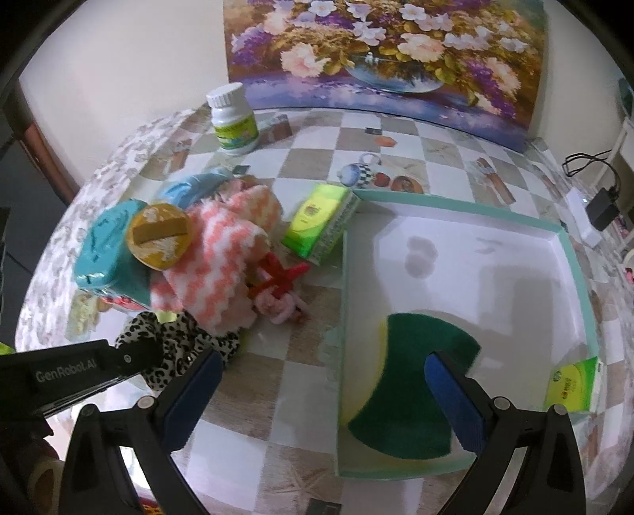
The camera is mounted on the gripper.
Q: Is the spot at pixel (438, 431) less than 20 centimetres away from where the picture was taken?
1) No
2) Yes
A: 2
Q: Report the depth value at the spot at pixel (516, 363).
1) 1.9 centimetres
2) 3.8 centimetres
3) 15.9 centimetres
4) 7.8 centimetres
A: 3
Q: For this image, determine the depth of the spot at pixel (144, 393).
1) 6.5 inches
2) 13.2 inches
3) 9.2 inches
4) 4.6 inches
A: 1
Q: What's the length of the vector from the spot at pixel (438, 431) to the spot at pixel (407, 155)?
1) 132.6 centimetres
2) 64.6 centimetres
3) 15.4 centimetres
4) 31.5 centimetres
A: 4
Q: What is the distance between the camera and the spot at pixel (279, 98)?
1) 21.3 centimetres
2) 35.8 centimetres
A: 2
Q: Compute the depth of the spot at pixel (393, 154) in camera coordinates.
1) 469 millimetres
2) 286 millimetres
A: 2
